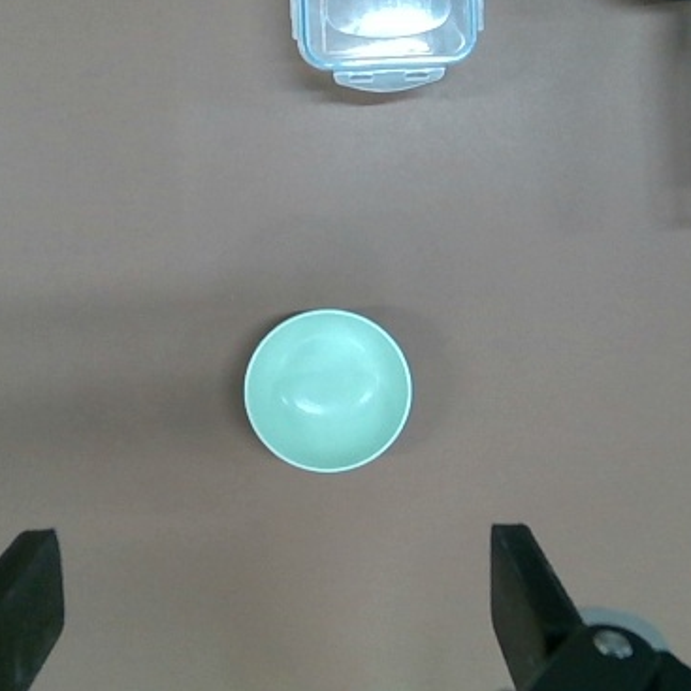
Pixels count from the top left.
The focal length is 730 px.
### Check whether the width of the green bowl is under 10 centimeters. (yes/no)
no

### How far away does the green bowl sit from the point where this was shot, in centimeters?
Roughly 63.4 centimeters from the viewpoint.

